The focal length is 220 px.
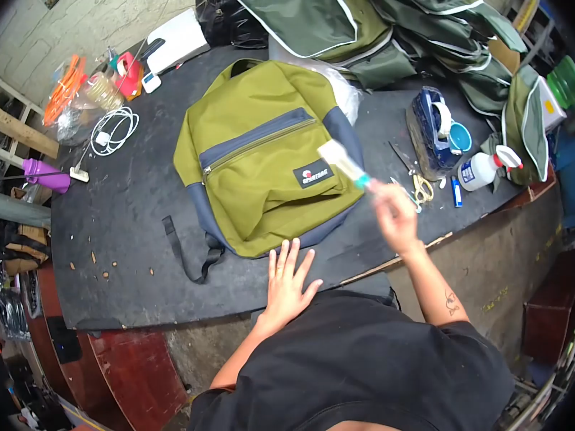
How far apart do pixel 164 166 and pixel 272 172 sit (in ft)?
1.076

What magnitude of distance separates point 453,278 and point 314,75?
154.2cm

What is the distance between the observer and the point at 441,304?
29.0cm

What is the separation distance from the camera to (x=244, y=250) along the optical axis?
42.7 cm

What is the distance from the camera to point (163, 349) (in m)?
1.067

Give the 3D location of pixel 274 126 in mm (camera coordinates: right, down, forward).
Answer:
(-24, -161, 379)

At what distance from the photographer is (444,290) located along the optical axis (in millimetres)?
297

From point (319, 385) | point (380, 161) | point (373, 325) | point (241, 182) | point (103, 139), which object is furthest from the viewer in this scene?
point (103, 139)

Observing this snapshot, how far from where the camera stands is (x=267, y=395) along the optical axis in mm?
175

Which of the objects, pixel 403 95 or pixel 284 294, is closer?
pixel 284 294

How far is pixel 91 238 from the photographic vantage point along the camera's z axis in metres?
0.477

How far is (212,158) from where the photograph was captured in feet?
1.212

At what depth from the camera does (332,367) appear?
190mm

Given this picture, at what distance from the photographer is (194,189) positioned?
16.86 inches

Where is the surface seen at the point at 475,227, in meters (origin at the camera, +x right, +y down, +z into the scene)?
(1.268, 0.083, 1.091)

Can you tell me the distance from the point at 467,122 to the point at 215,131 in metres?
0.720

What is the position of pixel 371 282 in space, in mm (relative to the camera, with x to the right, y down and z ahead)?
(208, 164, 501)

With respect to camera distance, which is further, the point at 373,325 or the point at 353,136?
the point at 353,136

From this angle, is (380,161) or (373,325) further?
(380,161)

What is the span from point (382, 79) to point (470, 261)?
1.395 metres

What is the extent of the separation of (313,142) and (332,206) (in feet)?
0.413

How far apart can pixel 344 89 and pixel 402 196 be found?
0.303 m

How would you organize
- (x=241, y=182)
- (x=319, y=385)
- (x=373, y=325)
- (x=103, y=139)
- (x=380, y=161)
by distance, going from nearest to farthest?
(x=319, y=385), (x=373, y=325), (x=241, y=182), (x=380, y=161), (x=103, y=139)
